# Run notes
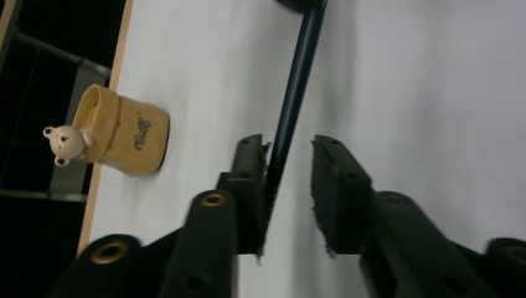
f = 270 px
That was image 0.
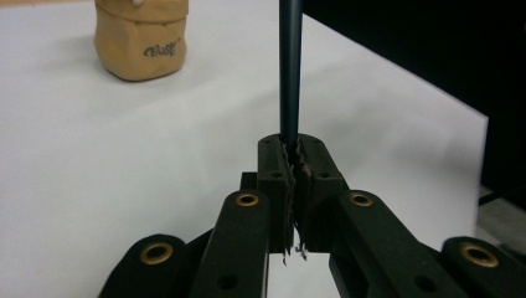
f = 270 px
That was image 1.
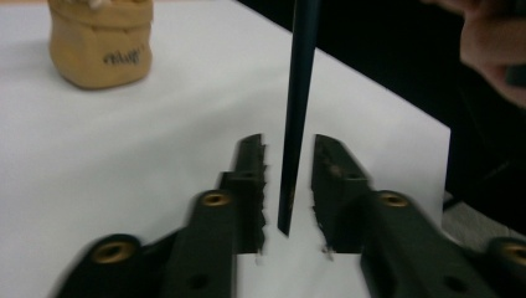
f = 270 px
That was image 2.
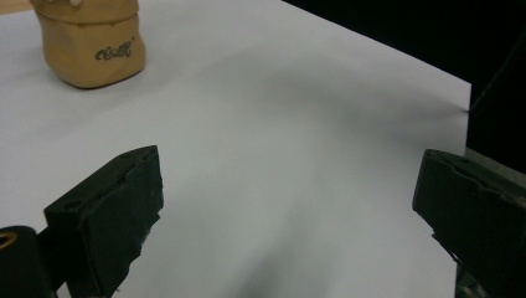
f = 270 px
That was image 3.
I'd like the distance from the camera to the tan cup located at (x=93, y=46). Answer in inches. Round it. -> 9 in
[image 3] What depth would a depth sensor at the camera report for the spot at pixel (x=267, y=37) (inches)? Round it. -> 15 in
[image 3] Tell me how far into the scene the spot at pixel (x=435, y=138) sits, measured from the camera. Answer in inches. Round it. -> 12 in
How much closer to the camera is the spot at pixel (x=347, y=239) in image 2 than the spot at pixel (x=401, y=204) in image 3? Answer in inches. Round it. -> 6 in
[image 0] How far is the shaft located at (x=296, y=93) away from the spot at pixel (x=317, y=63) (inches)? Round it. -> 4 in
